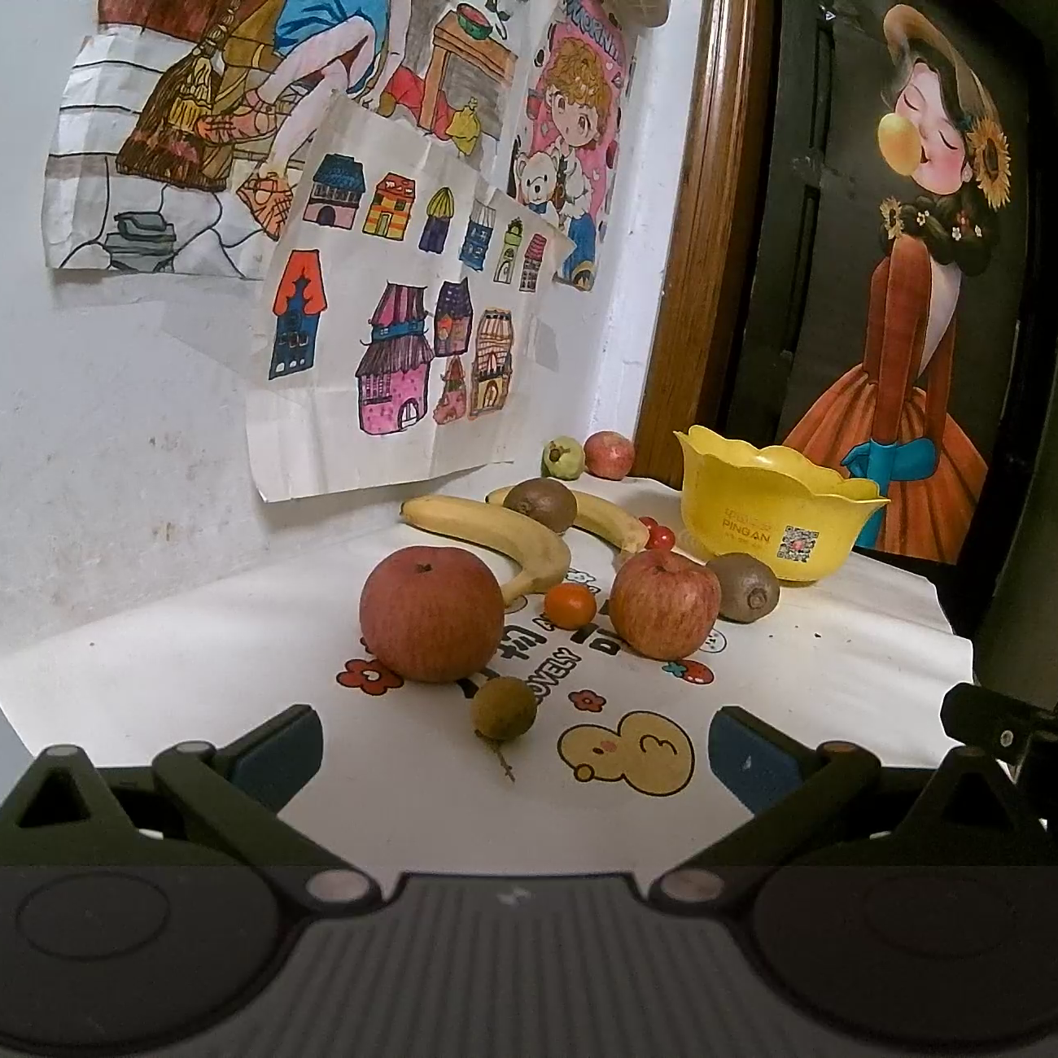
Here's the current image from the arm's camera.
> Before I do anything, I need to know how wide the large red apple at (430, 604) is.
Approximately 0.067 m
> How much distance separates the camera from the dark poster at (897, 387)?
Approximately 0.952 m
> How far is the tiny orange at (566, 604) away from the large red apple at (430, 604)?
Approximately 0.117 m
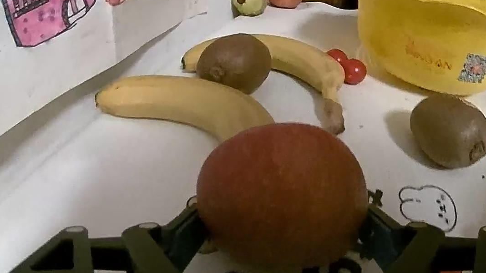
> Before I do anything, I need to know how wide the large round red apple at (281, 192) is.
Approximately 0.065 m
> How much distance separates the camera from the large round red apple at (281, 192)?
Approximately 0.112 m
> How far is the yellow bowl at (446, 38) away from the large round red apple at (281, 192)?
Approximately 0.214 m
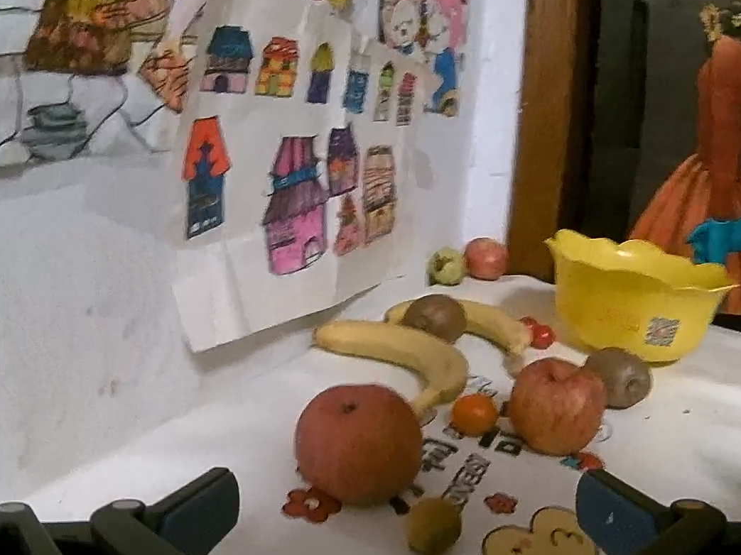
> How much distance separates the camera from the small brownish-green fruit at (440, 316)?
Approximately 0.484 m
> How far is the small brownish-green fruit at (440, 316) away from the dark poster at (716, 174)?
Approximately 0.861 m
